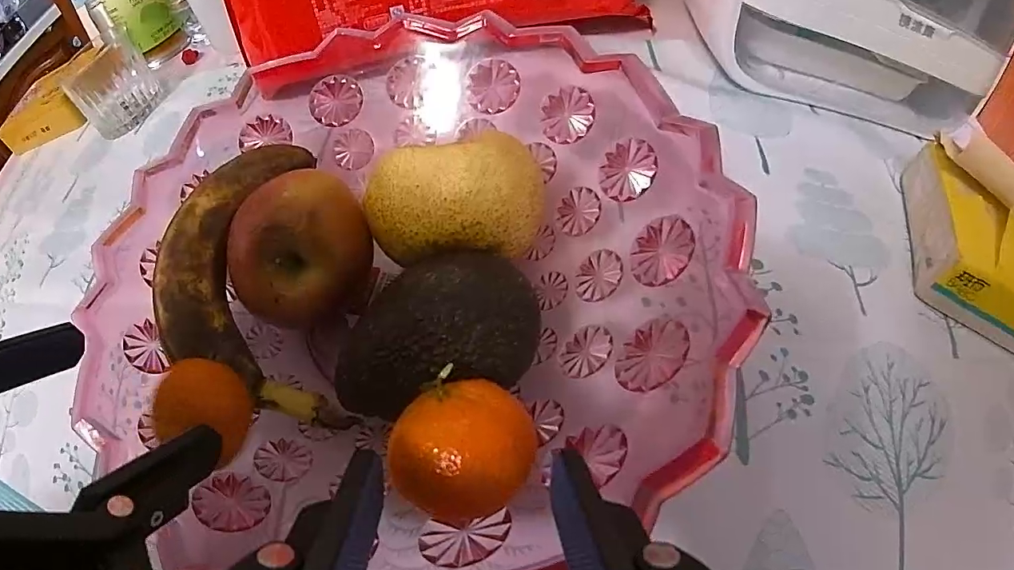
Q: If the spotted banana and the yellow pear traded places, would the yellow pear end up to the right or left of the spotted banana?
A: left
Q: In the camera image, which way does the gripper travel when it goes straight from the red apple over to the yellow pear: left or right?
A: right
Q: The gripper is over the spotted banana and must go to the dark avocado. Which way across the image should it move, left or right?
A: right
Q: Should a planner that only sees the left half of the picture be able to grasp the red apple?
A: yes
